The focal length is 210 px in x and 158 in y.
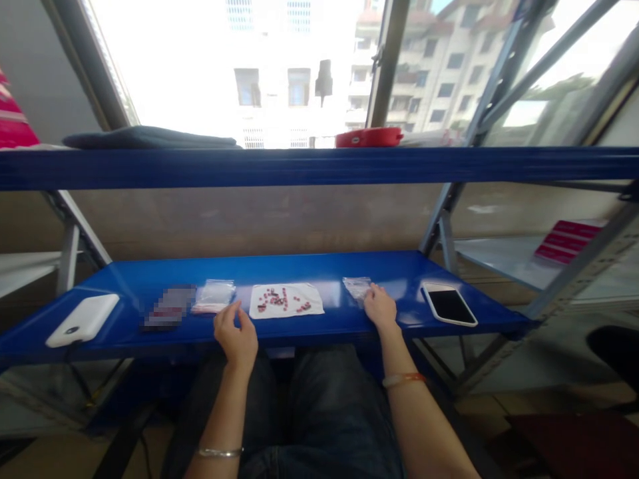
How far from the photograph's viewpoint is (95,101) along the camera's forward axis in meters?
0.55

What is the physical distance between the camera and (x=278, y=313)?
468 millimetres

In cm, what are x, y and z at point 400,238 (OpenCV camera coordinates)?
(41.3, -0.8, 118.6)

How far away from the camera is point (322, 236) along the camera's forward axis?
1048 mm

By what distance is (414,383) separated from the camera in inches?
13.01

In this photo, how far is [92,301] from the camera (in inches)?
16.35

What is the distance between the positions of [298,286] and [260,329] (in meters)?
0.17

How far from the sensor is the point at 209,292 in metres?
0.49

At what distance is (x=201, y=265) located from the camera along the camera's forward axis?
94.6 cm

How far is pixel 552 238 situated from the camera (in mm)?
697

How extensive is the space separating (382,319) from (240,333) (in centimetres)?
26.7

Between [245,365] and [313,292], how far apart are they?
0.27m

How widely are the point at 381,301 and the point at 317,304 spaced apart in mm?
143

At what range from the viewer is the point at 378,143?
274 millimetres

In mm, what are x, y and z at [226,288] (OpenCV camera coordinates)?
(-238, 167, 513)

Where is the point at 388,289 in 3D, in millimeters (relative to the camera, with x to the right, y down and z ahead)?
(275, 273, 910)

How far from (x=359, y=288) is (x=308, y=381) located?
28.9cm

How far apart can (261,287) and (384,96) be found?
908mm
